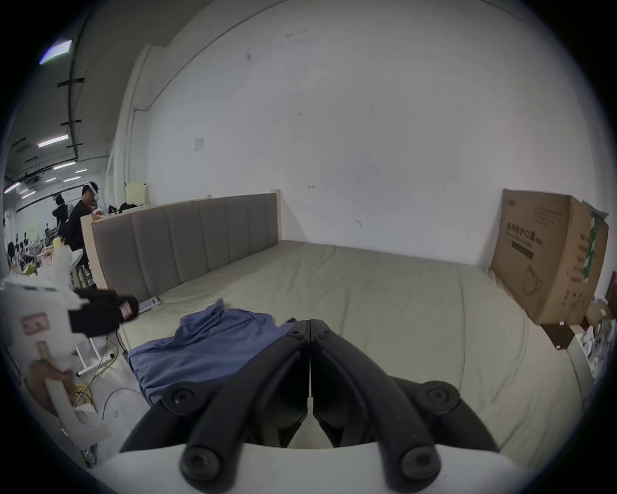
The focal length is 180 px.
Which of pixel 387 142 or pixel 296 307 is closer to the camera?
pixel 296 307

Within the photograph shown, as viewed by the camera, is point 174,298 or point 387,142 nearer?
point 174,298

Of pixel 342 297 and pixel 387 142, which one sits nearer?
pixel 342 297

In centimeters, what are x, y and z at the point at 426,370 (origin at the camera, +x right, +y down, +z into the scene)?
(26.9, 27.8, 29.4)

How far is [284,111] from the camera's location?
3.610ft

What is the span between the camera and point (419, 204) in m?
0.92

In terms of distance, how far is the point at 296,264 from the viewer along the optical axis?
90.3 cm

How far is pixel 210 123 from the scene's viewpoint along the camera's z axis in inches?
57.23

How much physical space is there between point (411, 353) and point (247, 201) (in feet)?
3.41

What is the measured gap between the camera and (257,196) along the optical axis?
3.546 ft

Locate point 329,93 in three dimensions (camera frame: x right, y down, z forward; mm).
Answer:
(144, -1021, 928)

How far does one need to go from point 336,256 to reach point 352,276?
0.812 feet

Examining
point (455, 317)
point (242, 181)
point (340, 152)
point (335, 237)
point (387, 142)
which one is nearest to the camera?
point (455, 317)

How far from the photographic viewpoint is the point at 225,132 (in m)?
1.39

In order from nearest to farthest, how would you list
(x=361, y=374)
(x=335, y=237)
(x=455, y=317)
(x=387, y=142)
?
(x=361, y=374)
(x=455, y=317)
(x=387, y=142)
(x=335, y=237)

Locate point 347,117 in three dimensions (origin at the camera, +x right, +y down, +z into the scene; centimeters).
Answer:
(24.6, -81.1, 94.2)

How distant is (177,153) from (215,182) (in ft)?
3.49

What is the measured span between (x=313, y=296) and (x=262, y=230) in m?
0.68

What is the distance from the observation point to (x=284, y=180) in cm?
126.4

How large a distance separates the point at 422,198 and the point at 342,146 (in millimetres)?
580

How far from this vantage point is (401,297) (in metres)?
0.59

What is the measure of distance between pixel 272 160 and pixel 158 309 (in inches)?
47.35

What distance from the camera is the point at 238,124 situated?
4.267 feet
